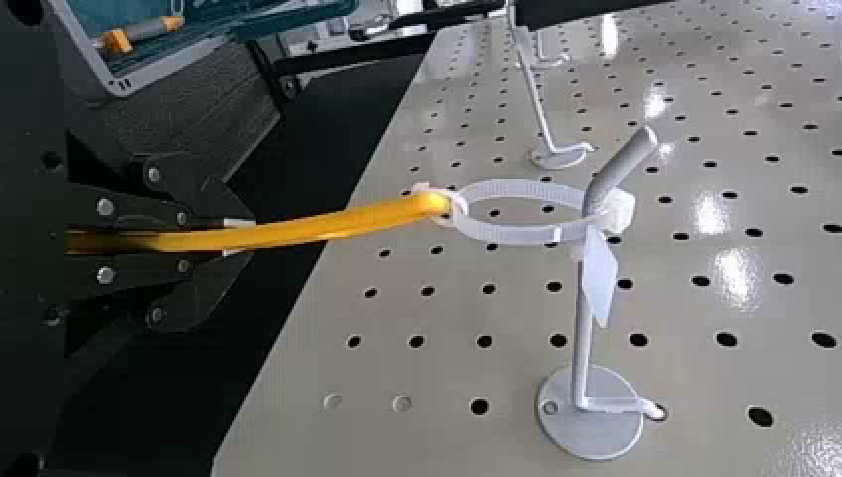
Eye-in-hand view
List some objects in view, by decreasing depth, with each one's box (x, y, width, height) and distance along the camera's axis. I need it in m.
- teal tool case: [44, 0, 315, 103], 0.425 m
- orange screwdriver: [93, 16, 92, 40], 0.395 m
- metal pegboard hook: [508, 6, 86, 163], 0.267 m
- metal pegboard hook: [536, 127, 129, 334], 0.136 m

